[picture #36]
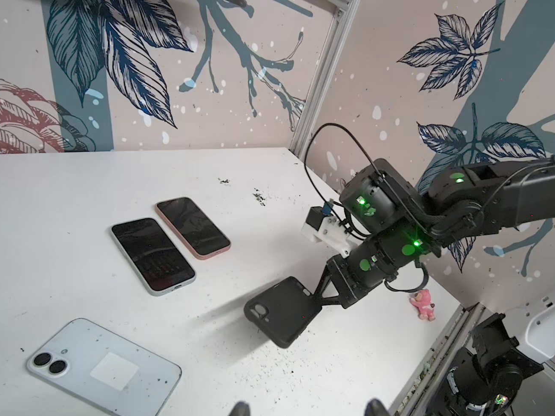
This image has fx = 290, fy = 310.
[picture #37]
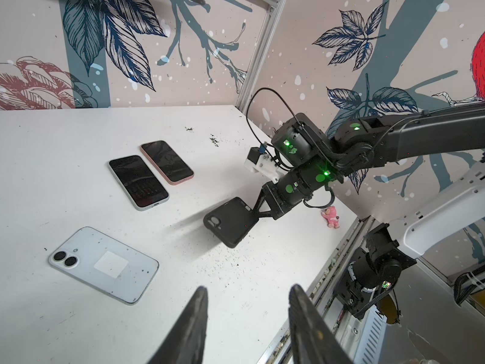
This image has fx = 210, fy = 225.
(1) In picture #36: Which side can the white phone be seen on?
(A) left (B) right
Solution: (A)
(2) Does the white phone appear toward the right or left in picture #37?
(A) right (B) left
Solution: (B)
